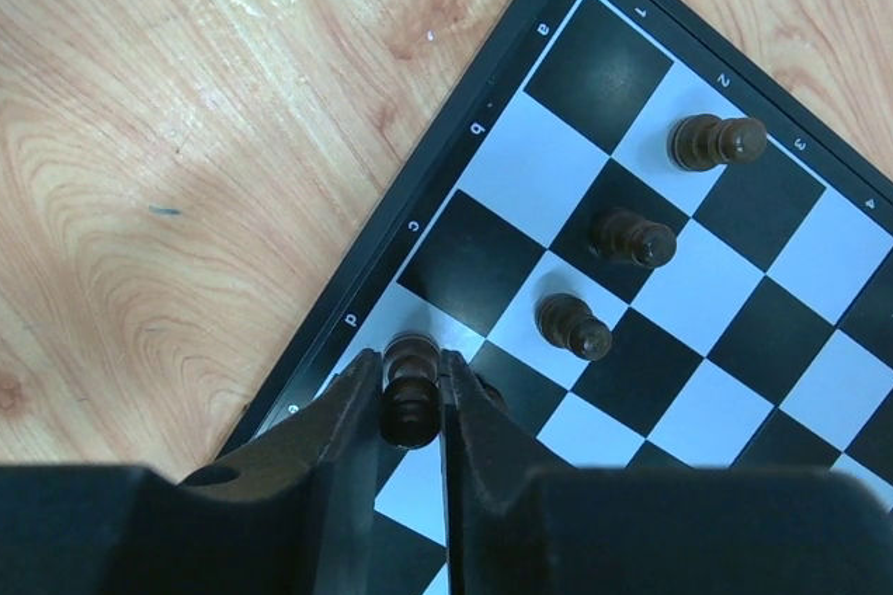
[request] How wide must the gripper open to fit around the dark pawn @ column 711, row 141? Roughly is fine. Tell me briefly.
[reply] Somewhere near 12 mm.
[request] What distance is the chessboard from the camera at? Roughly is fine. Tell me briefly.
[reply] Looks like 191 mm.
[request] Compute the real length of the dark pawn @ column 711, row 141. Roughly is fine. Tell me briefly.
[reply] 26 mm, roughly.
